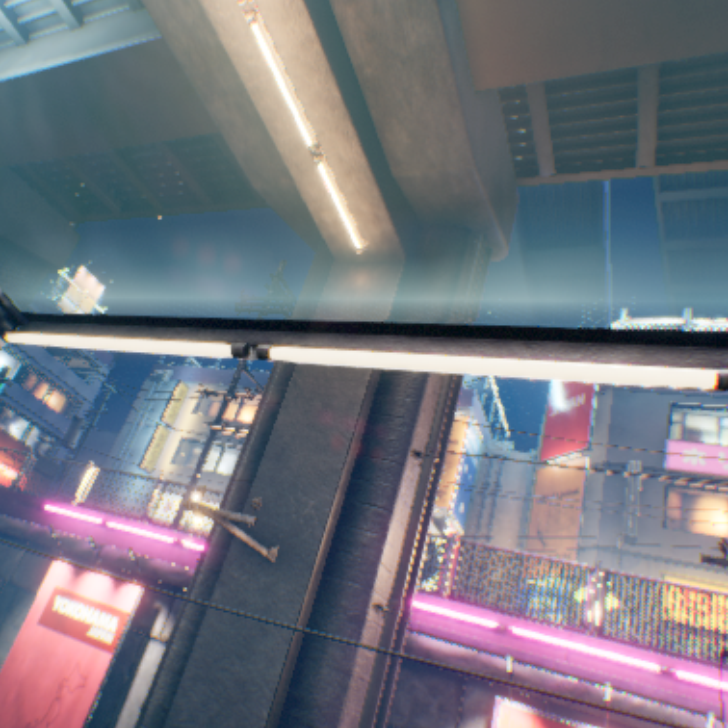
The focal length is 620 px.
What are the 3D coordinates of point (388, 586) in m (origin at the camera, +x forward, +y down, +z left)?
(9.84, 3.52, -0.33)

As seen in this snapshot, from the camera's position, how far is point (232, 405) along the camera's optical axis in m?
34.1

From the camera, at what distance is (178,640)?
9.55 meters

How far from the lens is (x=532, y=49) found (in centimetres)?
943

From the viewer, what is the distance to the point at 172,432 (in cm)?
3304

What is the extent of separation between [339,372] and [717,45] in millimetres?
7067

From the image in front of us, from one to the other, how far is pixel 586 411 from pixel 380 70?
18.1 metres

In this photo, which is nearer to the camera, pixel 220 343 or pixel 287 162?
pixel 220 343

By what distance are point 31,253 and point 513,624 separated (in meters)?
16.6

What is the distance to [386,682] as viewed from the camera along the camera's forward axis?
9.19m

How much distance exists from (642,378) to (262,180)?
10.4 meters

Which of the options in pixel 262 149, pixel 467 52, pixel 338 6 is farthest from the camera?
pixel 262 149

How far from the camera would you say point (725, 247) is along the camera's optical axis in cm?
3362

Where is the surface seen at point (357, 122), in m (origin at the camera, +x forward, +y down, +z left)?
(9.63, -3.75, 0.15)

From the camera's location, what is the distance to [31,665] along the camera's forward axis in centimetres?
1190

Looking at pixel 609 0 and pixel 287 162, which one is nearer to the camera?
pixel 609 0

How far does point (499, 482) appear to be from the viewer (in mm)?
29830

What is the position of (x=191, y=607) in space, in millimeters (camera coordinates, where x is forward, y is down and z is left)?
(9779, 3977, 2846)

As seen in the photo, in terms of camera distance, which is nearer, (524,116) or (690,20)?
(690,20)

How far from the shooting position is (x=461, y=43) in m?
9.37

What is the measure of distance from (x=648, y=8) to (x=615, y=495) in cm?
1674

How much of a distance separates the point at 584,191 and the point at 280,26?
29794mm

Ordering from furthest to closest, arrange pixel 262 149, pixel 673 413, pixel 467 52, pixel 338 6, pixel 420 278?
pixel 673 413 > pixel 420 278 > pixel 262 149 > pixel 467 52 > pixel 338 6
